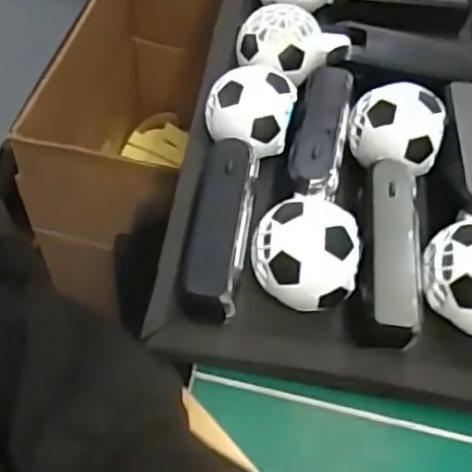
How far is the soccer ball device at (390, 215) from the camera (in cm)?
38.8
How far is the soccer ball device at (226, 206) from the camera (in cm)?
40.0
